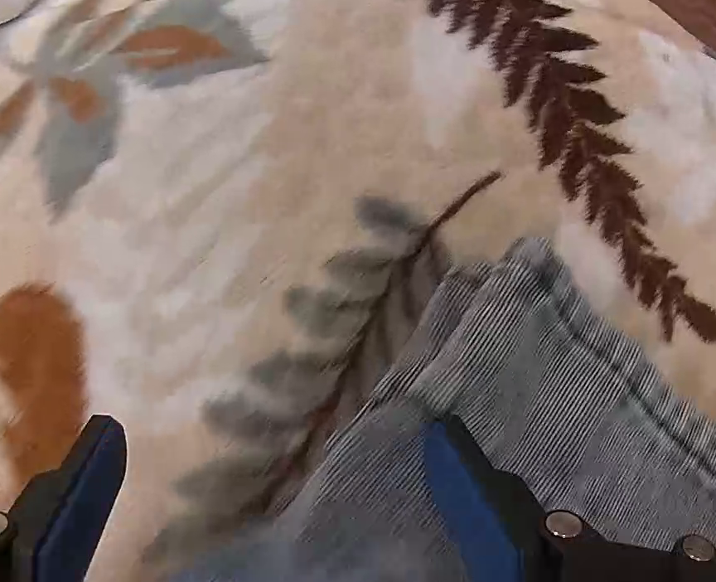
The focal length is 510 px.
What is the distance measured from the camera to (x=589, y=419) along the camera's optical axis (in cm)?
13.0

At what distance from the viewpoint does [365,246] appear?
0.172 m

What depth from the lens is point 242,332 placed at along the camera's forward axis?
0.159 meters

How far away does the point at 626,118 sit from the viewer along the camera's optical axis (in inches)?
7.63

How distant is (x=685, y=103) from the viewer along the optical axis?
190 millimetres

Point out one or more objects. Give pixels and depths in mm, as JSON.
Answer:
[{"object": "pants", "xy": [564, 425], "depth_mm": 128}]

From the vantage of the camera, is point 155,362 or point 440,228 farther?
point 440,228

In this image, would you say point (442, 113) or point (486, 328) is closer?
point (486, 328)

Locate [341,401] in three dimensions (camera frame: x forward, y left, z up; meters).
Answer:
(0.153, 0.005, -0.034)

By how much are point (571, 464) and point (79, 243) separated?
179 mm

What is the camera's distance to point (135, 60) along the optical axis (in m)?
0.199

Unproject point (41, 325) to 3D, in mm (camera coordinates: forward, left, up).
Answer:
(155, 112, -12)

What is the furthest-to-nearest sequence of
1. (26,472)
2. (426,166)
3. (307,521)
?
(426,166) → (26,472) → (307,521)

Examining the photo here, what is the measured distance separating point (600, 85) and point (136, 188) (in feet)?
0.663

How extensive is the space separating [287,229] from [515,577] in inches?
5.27

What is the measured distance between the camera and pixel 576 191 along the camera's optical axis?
0.186m

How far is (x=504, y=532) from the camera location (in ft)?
0.247

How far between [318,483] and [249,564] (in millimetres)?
28
